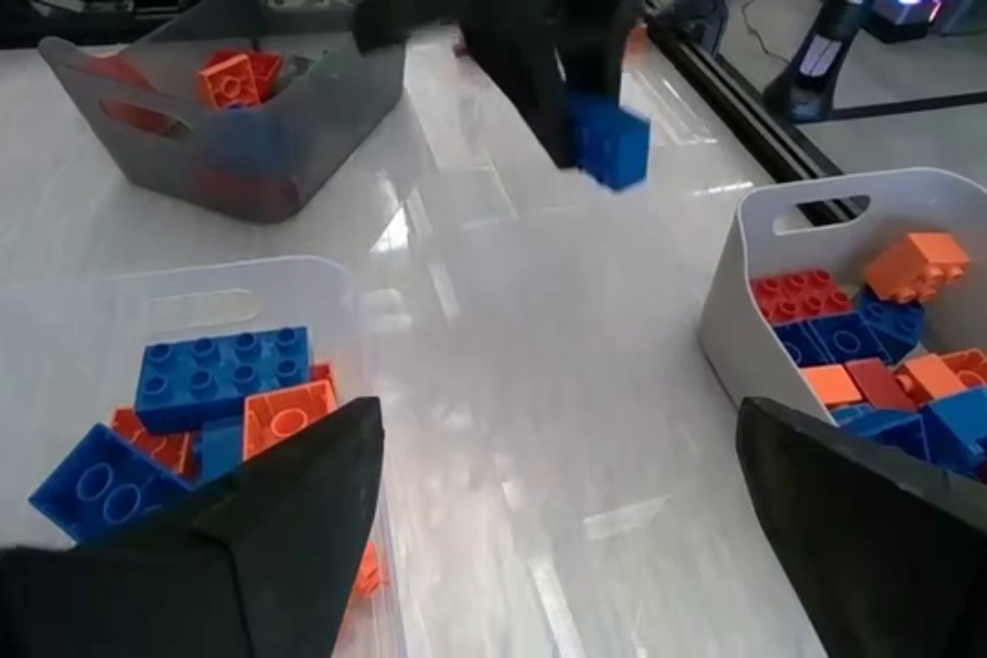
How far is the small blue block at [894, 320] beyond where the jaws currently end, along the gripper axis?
Roughly 19.5cm ahead of the tips.
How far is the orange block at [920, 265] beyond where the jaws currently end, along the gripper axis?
Roughly 18.9cm ahead of the tips.
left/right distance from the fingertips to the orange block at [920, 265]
Should be 19.7cm right.
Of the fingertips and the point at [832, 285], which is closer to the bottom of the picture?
The fingertips are closer to the bottom edge than the point at [832, 285].
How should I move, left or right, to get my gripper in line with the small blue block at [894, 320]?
Right, no doubt.
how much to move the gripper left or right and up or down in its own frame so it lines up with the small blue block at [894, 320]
Move the gripper 19.5cm right and 4.8cm down.
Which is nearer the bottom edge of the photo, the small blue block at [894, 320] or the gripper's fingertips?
The gripper's fingertips are closer to the bottom edge than the small blue block at [894, 320].
